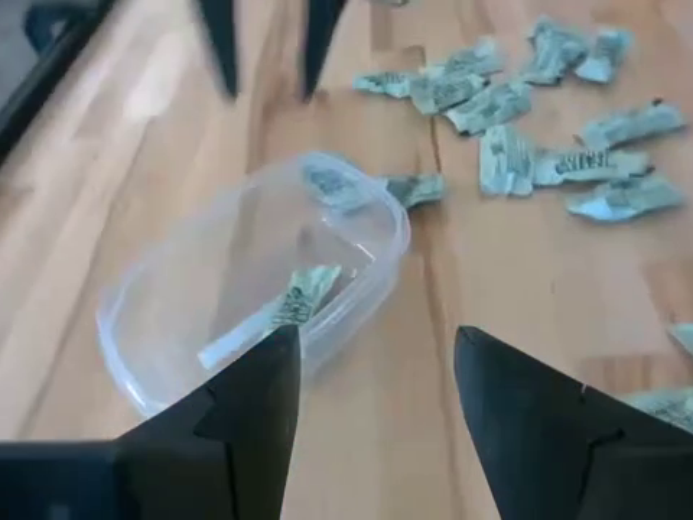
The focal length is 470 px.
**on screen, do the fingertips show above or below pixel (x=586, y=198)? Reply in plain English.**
The fingertips appear below pixel (x=586, y=198) in the picture.

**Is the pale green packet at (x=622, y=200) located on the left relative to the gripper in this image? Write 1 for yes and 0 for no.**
0

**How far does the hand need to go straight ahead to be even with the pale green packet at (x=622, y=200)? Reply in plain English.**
The pale green packet at (x=622, y=200) lies ahead of the gripper tips, along the gripper axis, by 0.143 m.

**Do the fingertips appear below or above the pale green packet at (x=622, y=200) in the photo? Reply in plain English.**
In the photo, the fingertips are below the pale green packet at (x=622, y=200).

